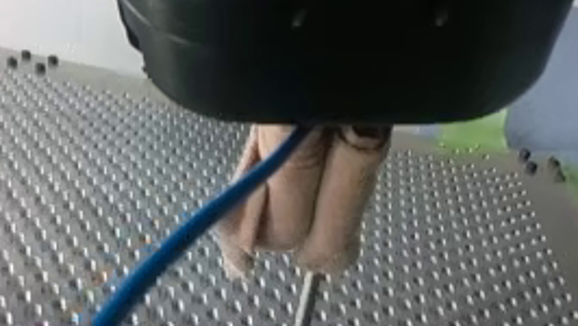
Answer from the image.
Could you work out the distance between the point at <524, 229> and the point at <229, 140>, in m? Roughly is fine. About 0.26 m.
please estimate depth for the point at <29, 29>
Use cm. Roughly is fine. The camera is 113 cm from the point at <29, 29>.
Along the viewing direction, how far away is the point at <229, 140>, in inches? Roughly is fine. 24 in from the camera.
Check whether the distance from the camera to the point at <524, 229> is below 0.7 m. yes
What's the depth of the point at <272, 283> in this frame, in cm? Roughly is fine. About 40 cm from the camera.
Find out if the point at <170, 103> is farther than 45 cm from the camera yes
